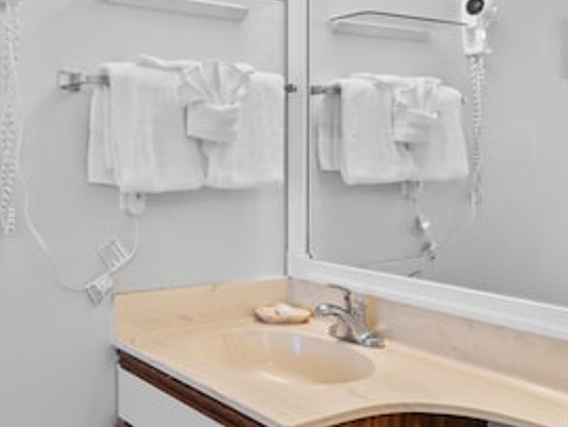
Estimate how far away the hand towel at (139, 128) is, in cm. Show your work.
Opposite edges: (146, 64), (146, 194)
Actual size ≈ 31.9 cm
Apparent size = 194 − 64 = 130 px
Focal length ≈ 710 px
Depth = focal length × actual size ÷ apparent size = 710 × 31.9 ÷ 130 = 174.2 cm
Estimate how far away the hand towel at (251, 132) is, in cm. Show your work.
Opposite edges: (251, 72), (251, 189)
Actual size ≈ 31.3 cm
Apparent size = 189 − 72 = 117 px
Depth = focal length × actual size ÷ apparent size = 710 × 31.3 ÷ 117 = 189.9 cm
